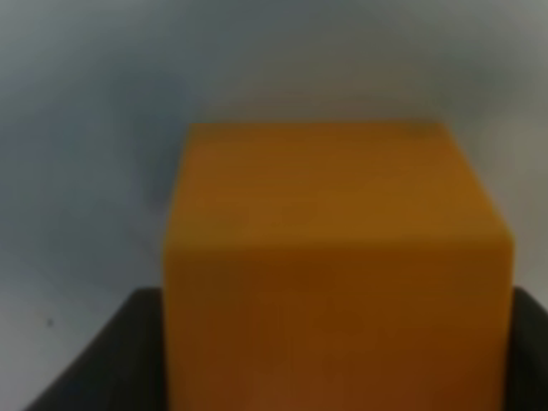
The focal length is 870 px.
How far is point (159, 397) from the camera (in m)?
0.103
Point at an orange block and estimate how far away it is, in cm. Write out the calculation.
Pixel: (339, 257)
Opposite edges: (165, 282), (511, 282)
Apparent span = 511 - 165 = 346 px
Physical span: about 4.0 cm
Distance = focal length * physical span / apparent span = 870 * 4.0 / 346 = 10.1 cm
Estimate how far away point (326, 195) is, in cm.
11.1
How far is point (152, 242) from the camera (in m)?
0.142
